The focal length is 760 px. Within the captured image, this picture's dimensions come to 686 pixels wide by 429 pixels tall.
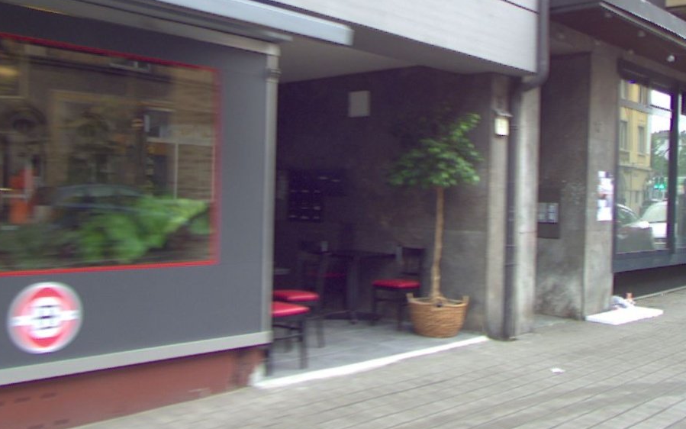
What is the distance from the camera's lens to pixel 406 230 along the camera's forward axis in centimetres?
872

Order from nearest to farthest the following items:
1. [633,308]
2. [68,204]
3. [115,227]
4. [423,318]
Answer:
[115,227]
[68,204]
[423,318]
[633,308]

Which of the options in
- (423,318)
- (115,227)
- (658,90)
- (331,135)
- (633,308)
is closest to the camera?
(115,227)

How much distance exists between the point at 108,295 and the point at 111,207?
0.62m

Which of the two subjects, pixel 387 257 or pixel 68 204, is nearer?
pixel 68 204

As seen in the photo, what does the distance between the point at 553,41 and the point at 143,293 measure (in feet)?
20.7

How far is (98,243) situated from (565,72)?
22.4ft

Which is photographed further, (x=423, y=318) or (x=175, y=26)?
(x=423, y=318)

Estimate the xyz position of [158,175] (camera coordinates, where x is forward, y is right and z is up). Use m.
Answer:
(5.83, -1.45, 0.30)

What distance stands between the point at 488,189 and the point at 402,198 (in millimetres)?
1124

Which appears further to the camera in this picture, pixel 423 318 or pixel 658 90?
pixel 658 90

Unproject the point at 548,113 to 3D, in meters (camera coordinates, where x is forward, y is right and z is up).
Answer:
(9.82, 2.59, 1.23)

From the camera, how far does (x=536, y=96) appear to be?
8357mm

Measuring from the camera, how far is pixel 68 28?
424 cm

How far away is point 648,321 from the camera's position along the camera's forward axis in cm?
926

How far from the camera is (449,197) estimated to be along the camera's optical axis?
828cm

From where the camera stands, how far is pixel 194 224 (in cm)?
518

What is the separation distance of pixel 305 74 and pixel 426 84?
1815mm

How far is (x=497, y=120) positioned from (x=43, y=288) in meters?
5.14

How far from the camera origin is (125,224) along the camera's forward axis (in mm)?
4740

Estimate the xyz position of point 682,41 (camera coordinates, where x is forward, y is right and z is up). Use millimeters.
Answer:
(9766, 4207, 2077)

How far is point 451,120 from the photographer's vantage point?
7785 millimetres

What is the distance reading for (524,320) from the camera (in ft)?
27.3
